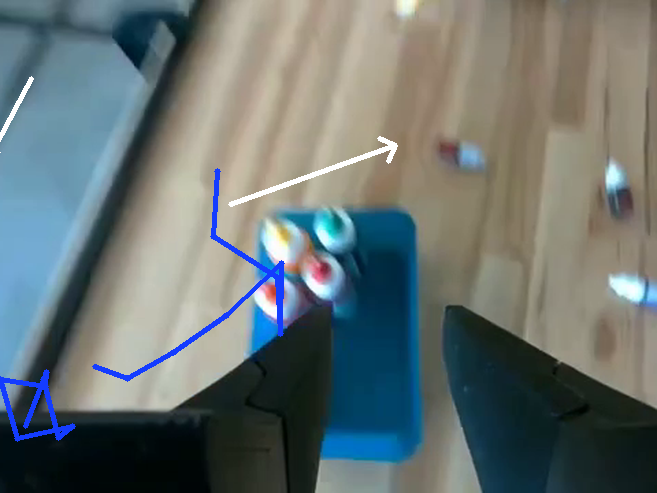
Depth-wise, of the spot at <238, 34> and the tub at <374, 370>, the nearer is the tub at <374, 370>.
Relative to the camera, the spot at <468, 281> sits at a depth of 15.4 in.
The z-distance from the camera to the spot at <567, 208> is 15.6 in.
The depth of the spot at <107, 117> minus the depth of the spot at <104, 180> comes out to 45.5 in.
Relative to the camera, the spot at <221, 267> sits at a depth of 17.1 in.
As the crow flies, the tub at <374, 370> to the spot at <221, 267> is 6.9 in.
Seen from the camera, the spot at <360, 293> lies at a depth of 15.8 in.
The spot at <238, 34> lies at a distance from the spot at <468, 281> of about 15.3 in.
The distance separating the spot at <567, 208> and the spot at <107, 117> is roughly 65.4 in.
